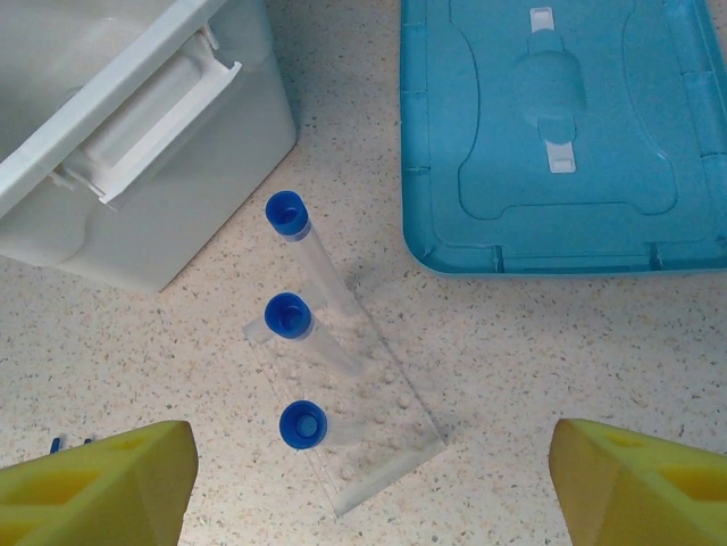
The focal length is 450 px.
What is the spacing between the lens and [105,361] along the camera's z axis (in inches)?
13.37

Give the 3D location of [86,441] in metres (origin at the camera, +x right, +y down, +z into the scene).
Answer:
(-0.199, 0.117, 0.315)

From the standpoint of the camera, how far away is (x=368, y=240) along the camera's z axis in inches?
13.53

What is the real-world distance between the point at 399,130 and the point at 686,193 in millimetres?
220

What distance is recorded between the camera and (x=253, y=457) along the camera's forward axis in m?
0.303

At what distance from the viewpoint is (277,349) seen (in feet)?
1.066

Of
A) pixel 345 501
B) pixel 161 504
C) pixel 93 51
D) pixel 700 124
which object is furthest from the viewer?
pixel 93 51

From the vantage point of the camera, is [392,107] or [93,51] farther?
[93,51]

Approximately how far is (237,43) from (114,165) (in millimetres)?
99

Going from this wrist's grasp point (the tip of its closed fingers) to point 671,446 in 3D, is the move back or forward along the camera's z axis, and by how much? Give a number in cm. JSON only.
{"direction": "back", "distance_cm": 1.8}

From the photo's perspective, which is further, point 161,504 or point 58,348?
point 58,348

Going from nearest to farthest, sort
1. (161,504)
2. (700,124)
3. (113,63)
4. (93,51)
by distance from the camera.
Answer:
(161,504)
(113,63)
(700,124)
(93,51)

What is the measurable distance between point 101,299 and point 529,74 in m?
0.397

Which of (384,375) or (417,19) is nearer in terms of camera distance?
(384,375)

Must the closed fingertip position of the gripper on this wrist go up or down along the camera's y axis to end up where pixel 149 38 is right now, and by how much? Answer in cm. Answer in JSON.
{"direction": "up", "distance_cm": 14.5}

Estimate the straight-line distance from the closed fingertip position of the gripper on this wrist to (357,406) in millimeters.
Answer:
219

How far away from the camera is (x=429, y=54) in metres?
0.386

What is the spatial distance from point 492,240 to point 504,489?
16.7 centimetres

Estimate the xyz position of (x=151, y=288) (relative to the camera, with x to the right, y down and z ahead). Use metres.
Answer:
(-0.164, 0.008, 0.340)

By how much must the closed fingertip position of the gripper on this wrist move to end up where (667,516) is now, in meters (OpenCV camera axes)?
(0.039, -0.003, -0.034)

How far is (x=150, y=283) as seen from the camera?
335mm

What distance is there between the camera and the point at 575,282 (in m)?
0.313

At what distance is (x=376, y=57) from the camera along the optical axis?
39.9 cm

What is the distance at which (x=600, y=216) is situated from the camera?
321mm

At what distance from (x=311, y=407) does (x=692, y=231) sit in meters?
0.305

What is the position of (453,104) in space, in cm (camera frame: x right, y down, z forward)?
(7.3, -14.4, 36.7)
